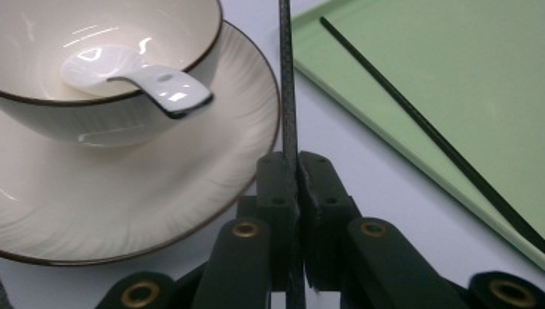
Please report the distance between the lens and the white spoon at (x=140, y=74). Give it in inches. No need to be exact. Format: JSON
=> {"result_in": 5}
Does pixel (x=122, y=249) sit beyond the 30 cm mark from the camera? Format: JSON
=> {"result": false}
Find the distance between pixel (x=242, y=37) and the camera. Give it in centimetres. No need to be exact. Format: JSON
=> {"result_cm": 21}
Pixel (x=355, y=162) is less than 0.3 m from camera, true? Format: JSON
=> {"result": true}
